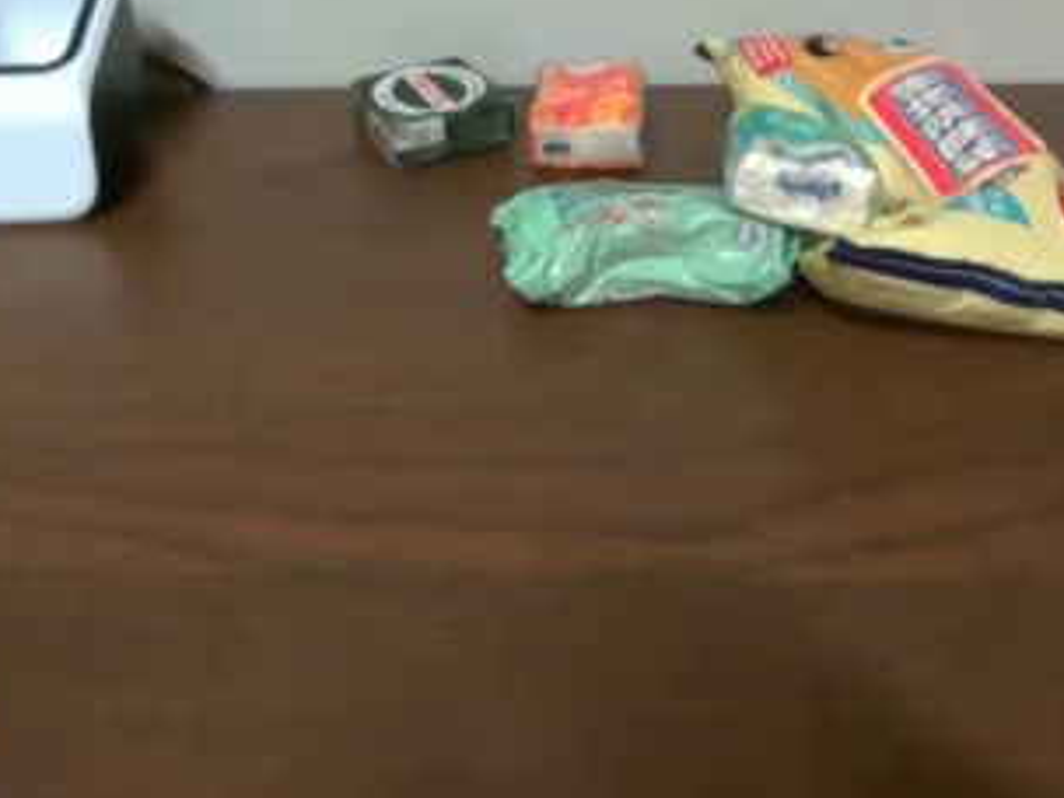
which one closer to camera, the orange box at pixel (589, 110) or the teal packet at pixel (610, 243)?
teal packet
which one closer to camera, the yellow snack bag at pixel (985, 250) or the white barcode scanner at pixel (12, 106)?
yellow snack bag
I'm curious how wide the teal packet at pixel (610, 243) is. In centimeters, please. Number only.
4.1
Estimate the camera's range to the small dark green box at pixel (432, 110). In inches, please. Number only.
20.5
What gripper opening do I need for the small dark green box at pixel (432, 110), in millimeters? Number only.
70
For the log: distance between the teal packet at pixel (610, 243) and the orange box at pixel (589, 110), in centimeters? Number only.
10.8
